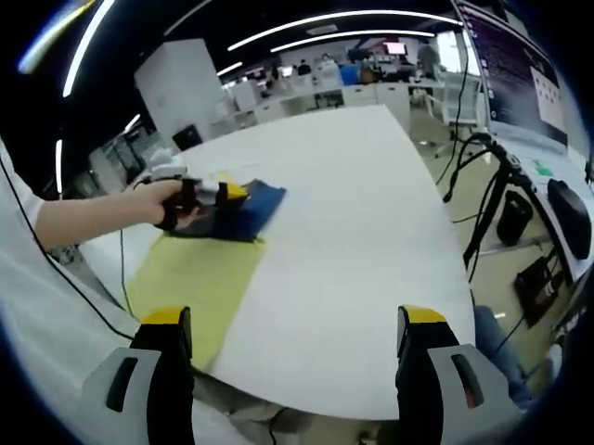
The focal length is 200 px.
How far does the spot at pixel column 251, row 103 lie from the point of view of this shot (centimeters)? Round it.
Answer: 228
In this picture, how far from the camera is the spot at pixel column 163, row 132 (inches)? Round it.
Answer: 106
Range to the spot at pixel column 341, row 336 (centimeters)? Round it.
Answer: 20
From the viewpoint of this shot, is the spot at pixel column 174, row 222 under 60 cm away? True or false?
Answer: true
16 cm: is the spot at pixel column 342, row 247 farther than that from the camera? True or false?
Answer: true
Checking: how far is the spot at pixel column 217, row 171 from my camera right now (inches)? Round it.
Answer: 28
